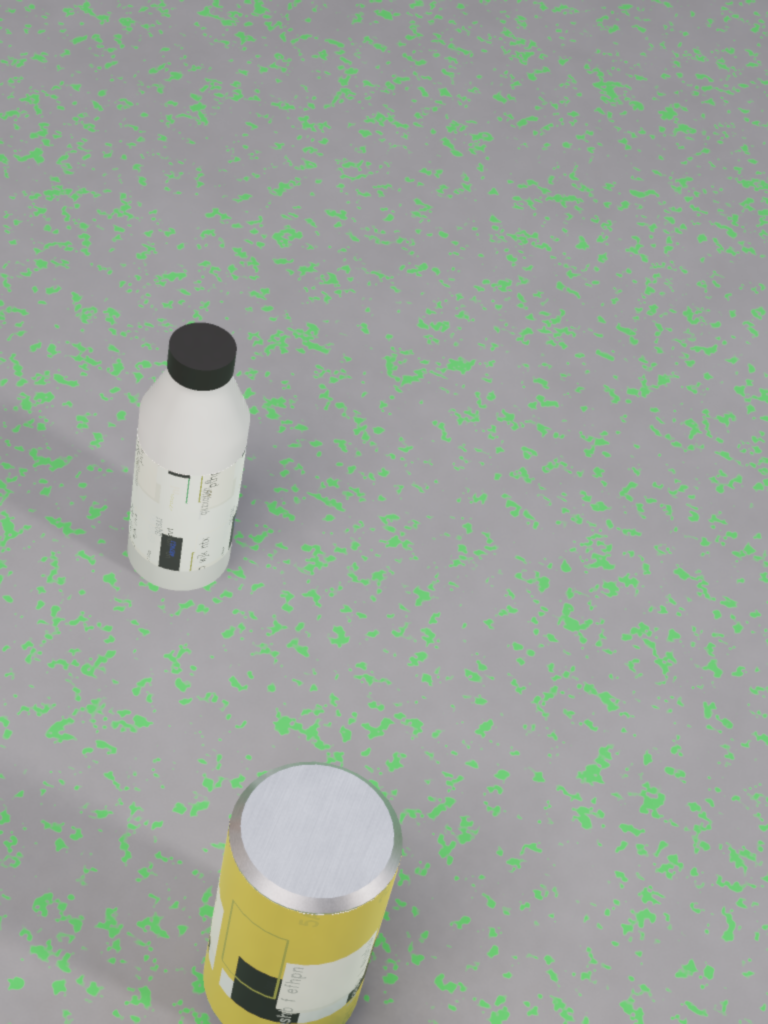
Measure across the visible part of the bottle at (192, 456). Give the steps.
Physical size ≈ 4.9 cm
Opposite edges: (136, 449), (243, 463)
Size in the image = √((243 - 136)² + (463 - 449)²) = 108 px
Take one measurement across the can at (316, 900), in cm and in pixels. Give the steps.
Physical size ≈ 6.4 cm
Opposite edges: (219, 883), (384, 912)
Size in the image = √((384 - 219)² + (912 - 883)²) = 168 px
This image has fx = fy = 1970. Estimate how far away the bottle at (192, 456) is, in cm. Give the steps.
Depth = focal length × physical size / size in the image = 1970 × 4.9 / 108 = 89.4 cm
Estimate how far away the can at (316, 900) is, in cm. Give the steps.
Depth = focal length × physical size / size in the image = 1970 × 6.4 / 168 = 75.0 cm
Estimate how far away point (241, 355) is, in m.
1.070
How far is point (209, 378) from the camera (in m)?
0.863
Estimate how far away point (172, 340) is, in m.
0.868
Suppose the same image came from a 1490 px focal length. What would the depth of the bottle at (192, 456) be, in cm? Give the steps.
Depth = focal length × physical size / size in the image = 1490 × 4.9 / 108 = 67.6 cm
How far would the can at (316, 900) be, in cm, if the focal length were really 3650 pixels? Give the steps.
Depth = focal length × physical size / size in the image = 3650 × 6.4 / 168 = 139.0 cm
